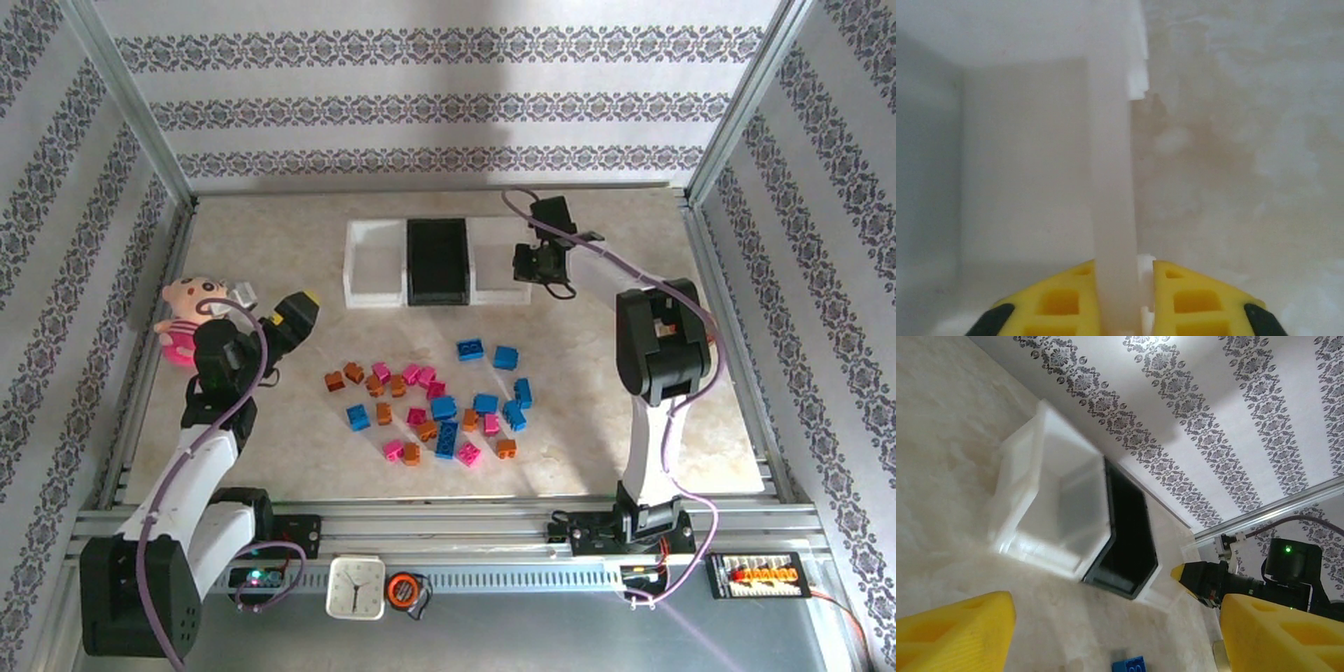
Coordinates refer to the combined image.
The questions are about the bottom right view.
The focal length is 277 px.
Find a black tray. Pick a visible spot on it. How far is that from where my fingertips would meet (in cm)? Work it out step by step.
Where the fingertips would meet: pixel (1117, 606), depth ≈ 9.4 cm
Black tray: pixel (1123, 539), depth ≈ 39.3 cm
Ahead = object depth − fingertip depth = 39.3 − 9.4 = 29.9 cm
Right of the fingertips ≈ 1.1 cm
Down from the fingertips ≈ 1.3 cm
Total distance = √(ahead² + right² + down²) = √(29.9² + 1.1² + 1.3²) = 29.9 cm
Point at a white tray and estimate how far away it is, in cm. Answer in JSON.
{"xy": [1046, 500], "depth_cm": 38.2}
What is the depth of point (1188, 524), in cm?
94.1
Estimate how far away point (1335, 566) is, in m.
0.729
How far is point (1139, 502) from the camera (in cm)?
44.3
